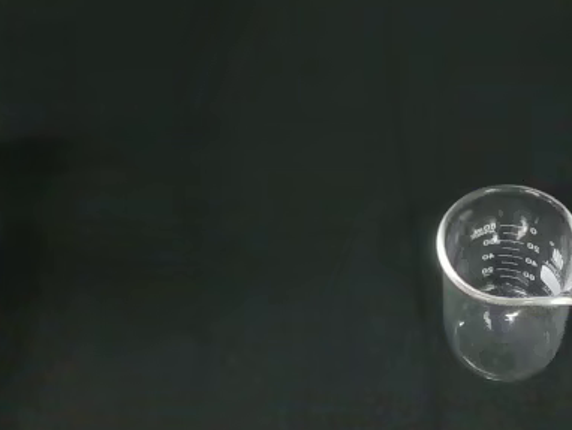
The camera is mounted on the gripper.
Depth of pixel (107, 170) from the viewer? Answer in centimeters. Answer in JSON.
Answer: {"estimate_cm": 49.5}
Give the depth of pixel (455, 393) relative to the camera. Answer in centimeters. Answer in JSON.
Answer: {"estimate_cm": 40.0}
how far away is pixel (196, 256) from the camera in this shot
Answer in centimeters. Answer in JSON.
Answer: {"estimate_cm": 45.6}
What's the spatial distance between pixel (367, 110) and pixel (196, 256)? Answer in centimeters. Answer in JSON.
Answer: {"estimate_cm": 12.3}
